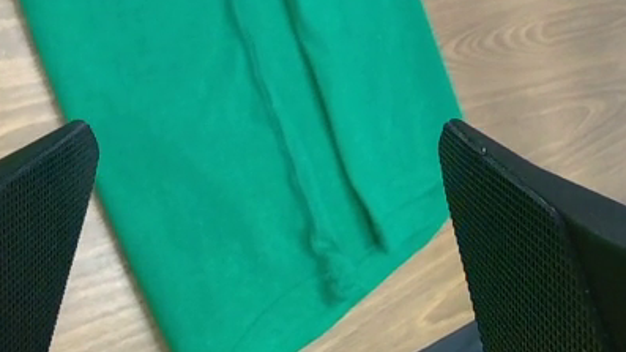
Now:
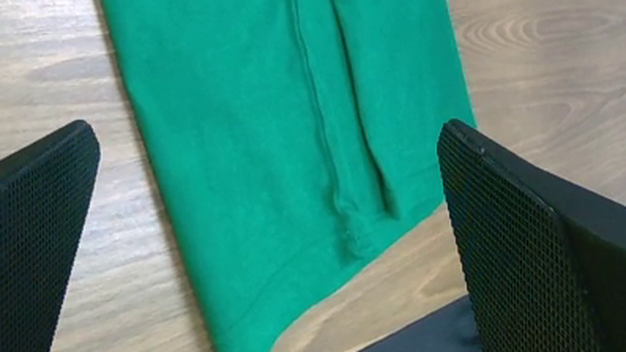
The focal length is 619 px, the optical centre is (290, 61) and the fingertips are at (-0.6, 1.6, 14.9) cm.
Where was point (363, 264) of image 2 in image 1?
[353, 302]
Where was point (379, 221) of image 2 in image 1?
[367, 257]
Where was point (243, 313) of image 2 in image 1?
out of view
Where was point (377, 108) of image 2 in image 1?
[357, 141]
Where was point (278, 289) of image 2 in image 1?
[257, 338]
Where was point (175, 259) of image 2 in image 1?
[145, 312]
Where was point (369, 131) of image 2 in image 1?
[350, 166]
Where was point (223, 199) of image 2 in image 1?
[190, 254]
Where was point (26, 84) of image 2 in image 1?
out of view
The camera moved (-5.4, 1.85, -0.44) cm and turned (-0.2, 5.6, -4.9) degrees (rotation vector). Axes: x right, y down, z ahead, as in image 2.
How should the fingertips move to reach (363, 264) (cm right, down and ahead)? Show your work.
Match in image 1: (353, 302)
Lens distortion: small
Without the rotation = (353, 302) rotated by (0.2, -5.6, 4.9) degrees = (272, 301)
Shift in x = 272 - 363 = -91 px
Pixels from centre = 272 - 290 = -18 px
Depth = (focal length × move right - pixels from centre × move ahead) / shift = (619 × (-5.4) - (-18) × (-0.44)) / (-91) = (-3342.6 - 7.92) / (-91) = -3350.52 / (-91) = 36.8 cm
Right of the camera = (x - centre x) × depth / focal length = (363 - 290) × 36.8 / 619 = 4.3 cm
Down from the camera = (y - centre y) × depth / focal length = (264 - 61) × 36.8 / 619 = 12.1 cm
From the fingertips = (right, down, depth) - fingertips = (4.3, 12.1, 36.8) - (-0.6, 1.6, 14.9) = (4.9, 10.5, 21.9) cm
Between the fingers? no
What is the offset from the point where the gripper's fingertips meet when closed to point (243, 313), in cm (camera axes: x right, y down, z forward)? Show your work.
Match in image 1: out of view, so can't triangulate
Estimated depth ≈ 30.8 cm
Right of the camera = (x - centre x) × depth / focal length = (243 - 290) × 30.8 / 619 = -2.3 cm
Down from the camera = (y - centre y) × depth / focal length = (313 - 61) × 30.8 / 619 = 12.5 cm
From the fingertips = (right, down, depth) - fingertips = (-2.3, 12.5, 30.8) - (-0.6, 1.6, 14.9) = (-1.7, 10.9, 15.9) cm
Between the fingers? no
